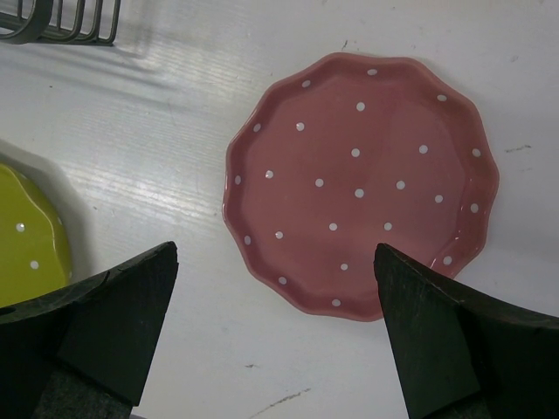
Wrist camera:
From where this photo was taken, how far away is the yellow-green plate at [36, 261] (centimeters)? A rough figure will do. 30 centimeters
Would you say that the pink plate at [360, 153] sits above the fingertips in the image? Yes
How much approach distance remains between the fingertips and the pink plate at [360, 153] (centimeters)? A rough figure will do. 11 centimeters
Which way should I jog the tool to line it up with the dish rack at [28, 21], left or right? Left
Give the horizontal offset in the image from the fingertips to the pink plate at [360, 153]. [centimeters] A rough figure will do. Right 6 centimeters
